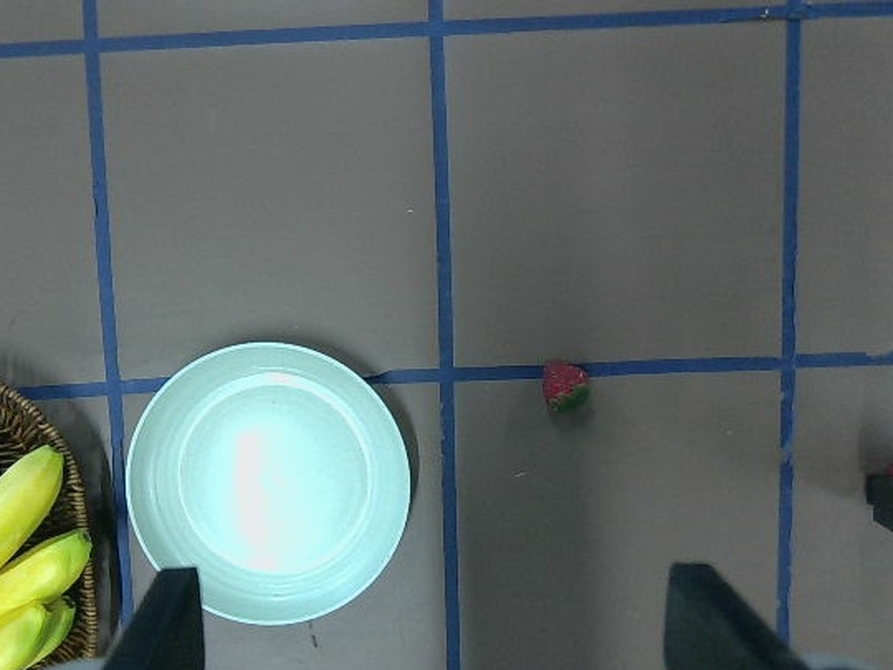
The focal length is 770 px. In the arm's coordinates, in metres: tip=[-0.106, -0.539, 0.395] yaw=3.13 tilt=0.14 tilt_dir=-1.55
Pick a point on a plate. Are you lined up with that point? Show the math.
Plate: at (270, 478)
Going straight down, the gripper lands at: (409, 412)
Gap right in the image: about -0.099 m
Gap up in the image: about -0.046 m
Image right, in the arm's axes = (cos(yaw), sin(yaw)) = (cos(3.13), sin(3.13)) = (-1.000, 0.012)
Image up, in the arm's axes = (-sin(yaw), cos(yaw)) = (-0.012, -1.000)
Move = gap right * image right + gap up * image up = -0.099 * (-1.000, 0.012) + (-0.046) * (-0.012, -1.000) = (0.100, 0.045) m
Goal = tip + move = (-0.106, -0.539) + (0.100, 0.045) = (-0.006, -0.494) m
Length of the move = sqrt(0.100^2 + 0.045^2) = 0.110 m
Lined up (within 0.02 m)? 0.110 >= 0.02, so no
